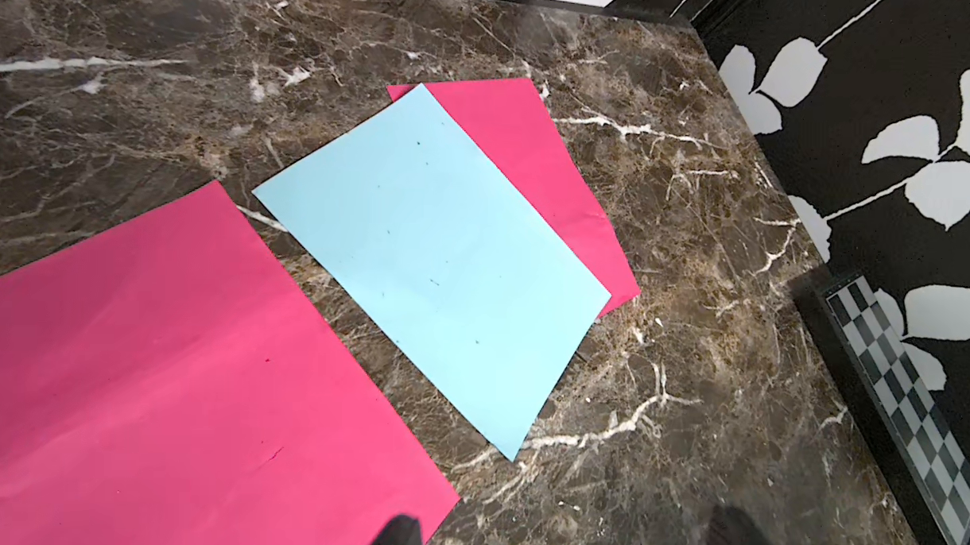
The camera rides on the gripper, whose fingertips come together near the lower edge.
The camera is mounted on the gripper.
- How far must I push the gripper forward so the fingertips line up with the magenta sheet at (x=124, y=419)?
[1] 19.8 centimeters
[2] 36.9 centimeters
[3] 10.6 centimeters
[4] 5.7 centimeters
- [3] 10.6 centimeters
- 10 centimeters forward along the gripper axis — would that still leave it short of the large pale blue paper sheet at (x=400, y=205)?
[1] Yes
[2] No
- [1] Yes
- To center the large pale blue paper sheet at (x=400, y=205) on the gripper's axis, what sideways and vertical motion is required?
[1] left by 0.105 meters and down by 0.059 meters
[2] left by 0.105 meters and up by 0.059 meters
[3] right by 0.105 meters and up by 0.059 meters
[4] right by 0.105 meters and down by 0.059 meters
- [1] left by 0.105 meters and down by 0.059 meters
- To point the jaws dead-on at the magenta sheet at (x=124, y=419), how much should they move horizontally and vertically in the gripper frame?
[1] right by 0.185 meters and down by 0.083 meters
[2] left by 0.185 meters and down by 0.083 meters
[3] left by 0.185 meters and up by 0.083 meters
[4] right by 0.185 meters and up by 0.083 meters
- [2] left by 0.185 meters and down by 0.083 meters
